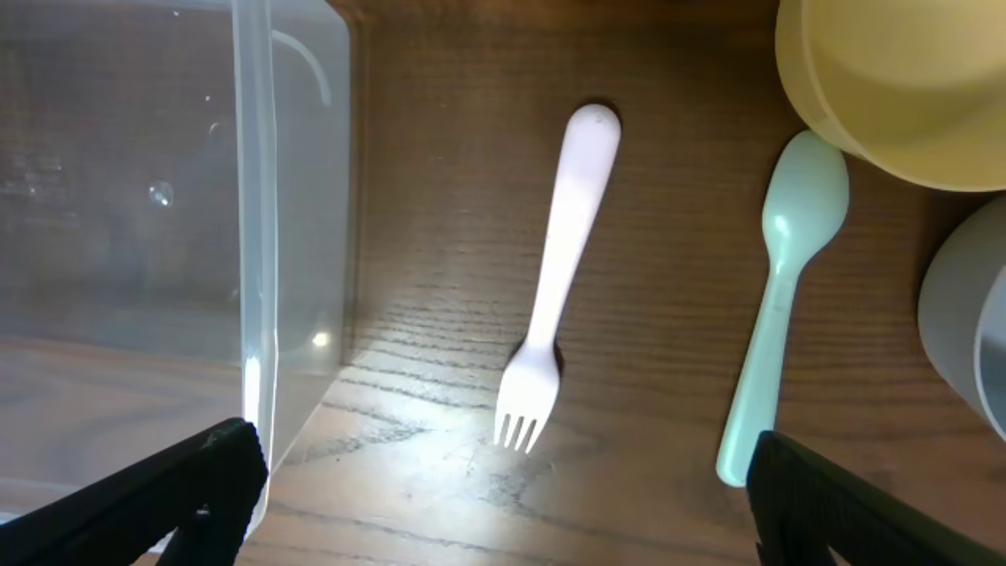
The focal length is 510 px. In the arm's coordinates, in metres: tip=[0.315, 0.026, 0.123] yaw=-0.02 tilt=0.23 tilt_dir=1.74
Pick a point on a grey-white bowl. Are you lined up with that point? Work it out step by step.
Grey-white bowl: at (972, 340)
Where the gripper would land: (513, 300)
Error right in the image ≈ 0.159 m
Error up in the image ≈ 0.000 m
Image right, in the arm's axes = (cos(yaw), sin(yaw)) = (cos(-0.02), sin(-0.02)) = (1.000, -0.020)
Image up, in the arm's axes = (-sin(yaw), cos(yaw)) = (0.020, 1.000)
Move = error right × image right + error up × image up = 0.159 × (1.000, -0.020) + 0.000 × (0.020, 1.000) = (0.159, -0.003) m
Target = tip + move = (0.315, 0.026) + (0.159, -0.003) = (0.474, 0.023) m
Length of the move = √(0.159² + (-0.003)²) = 0.159 m
Lined up (within 0.02 m)? 0.159 ≥ 0.02, so no
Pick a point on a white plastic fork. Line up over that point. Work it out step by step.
White plastic fork: at (554, 269)
Where the gripper would land: (513, 300)
Error right in the image ≈ 0.018 m
Error up in the image ≈ 0.015 m
Image right, in the arm's axes = (cos(yaw), sin(yaw)) = (cos(-0.02), sin(-0.02)) = (1.000, -0.020)
Image up, in the arm's axes = (-sin(yaw), cos(yaw)) = (0.020, 1.000)
Move = error right × image right + error up × image up = 0.018 × (1.000, -0.020) + 0.015 × (0.020, 1.000) = (0.018, 0.015) m
Target = tip + move = (0.315, 0.026) + (0.018, 0.015) = (0.333, 0.041) m
Length of the move = √(0.018² + 0.015²) = 0.023 m
Lined up to begin with (within 0.02 m)? 0.023 ≥ 0.02, so no
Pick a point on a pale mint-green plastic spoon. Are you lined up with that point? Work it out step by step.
Pale mint-green plastic spoon: at (782, 299)
Where the gripper would land: (513, 300)
Error right in the image ≈ 0.114 m
Error up in the image ≈ 0.003 m
Image right, in the arm's axes = (cos(yaw), sin(yaw)) = (cos(-0.02), sin(-0.02)) = (1.000, -0.020)
Image up, in the arm's axes = (-sin(yaw), cos(yaw)) = (0.020, 1.000)
Move = error right × image right + error up × image up = 0.114 × (1.000, -0.020) + 0.003 × (0.020, 1.000) = (0.114, 0.001) m
Target = tip + move = (0.315, 0.026) + (0.114, 0.001) = (0.429, 0.027) m
Length of the move = √(0.114² + 0.001²) = 0.114 m
Lined up (within 0.02 m)? 0.114 ≥ 0.02, so no
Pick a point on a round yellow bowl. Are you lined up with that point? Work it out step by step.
Round yellow bowl: at (896, 79)
Where the gripper would land: (513, 300)
Error right in the image ≈ 0.149 m
Error up in the image ≈ 0.092 m
Image right, in the arm's axes = (cos(yaw), sin(yaw)) = (cos(-0.02), sin(-0.02)) = (1.000, -0.020)
Image up, in the arm's axes = (-sin(yaw), cos(yaw)) = (0.020, 1.000)
Move = error right × image right + error up × image up = 0.149 × (1.000, -0.020) + 0.092 × (0.020, 1.000) = (0.151, 0.089) m
Target = tip + move = (0.315, 0.026) + (0.151, 0.089) = (0.466, 0.115) m
Length of the move = √(0.151² + 0.089²) = 0.175 m
Lined up (within 0.02 m)? 0.175 ≥ 0.02, so no
